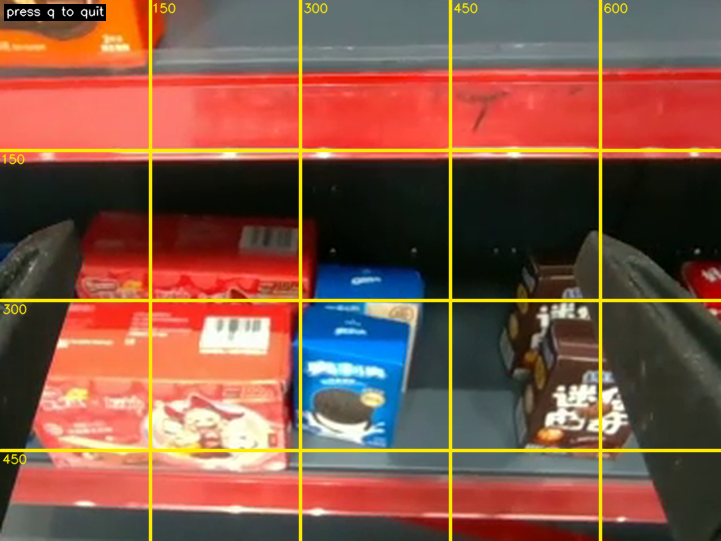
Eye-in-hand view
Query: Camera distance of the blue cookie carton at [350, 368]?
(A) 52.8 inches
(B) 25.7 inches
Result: B
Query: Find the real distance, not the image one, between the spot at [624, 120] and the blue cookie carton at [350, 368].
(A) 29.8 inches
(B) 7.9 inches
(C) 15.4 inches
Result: C
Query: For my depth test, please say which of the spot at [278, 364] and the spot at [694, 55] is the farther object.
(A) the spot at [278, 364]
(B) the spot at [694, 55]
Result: A
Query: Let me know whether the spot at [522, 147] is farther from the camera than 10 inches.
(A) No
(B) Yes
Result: B
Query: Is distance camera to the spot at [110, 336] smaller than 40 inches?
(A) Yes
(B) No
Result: A
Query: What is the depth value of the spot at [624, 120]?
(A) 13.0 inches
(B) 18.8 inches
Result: A
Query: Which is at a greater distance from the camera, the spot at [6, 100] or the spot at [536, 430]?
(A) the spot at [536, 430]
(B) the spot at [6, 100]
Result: A
